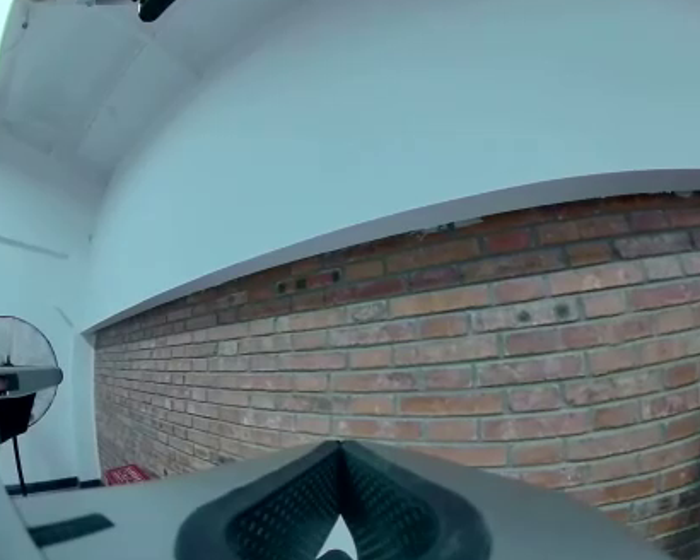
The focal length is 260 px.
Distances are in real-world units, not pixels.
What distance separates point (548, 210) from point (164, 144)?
6.155 ft

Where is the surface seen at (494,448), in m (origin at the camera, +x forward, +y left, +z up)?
(0.430, -0.303, -0.343)

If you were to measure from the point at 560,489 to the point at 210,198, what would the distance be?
128.2 cm

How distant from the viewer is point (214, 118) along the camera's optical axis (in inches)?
40.55

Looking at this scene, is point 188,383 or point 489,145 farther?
point 188,383

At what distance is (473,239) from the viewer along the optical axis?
0.565 metres

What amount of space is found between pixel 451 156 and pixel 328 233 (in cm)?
30.9

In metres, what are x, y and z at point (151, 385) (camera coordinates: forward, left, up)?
(1.025, 0.991, -0.503)

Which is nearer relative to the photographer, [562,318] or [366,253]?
[562,318]

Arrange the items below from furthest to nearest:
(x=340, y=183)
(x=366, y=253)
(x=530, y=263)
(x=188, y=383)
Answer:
1. (x=188, y=383)
2. (x=366, y=253)
3. (x=340, y=183)
4. (x=530, y=263)

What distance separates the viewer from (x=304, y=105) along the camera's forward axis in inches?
29.31

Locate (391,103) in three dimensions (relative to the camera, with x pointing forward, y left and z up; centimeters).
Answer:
(59.6, -10.6, 45.3)

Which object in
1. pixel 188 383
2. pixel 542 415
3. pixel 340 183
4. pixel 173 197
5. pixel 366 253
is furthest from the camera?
pixel 173 197

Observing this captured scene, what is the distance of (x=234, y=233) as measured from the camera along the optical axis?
0.732 metres

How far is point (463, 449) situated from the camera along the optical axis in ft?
1.494

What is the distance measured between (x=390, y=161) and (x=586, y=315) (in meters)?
0.532

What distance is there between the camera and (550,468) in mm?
364

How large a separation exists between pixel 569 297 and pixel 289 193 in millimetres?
705

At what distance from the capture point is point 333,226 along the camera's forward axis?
1.883 feet

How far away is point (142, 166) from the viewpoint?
55.58 inches

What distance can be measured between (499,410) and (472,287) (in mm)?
270

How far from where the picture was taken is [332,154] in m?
0.634

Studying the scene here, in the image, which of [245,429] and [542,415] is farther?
[245,429]
